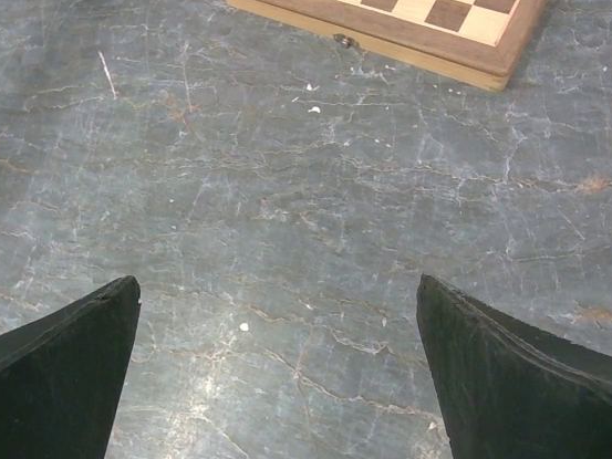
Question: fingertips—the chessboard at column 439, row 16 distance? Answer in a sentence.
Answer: The fingertips are 35.6 centimeters from the chessboard.

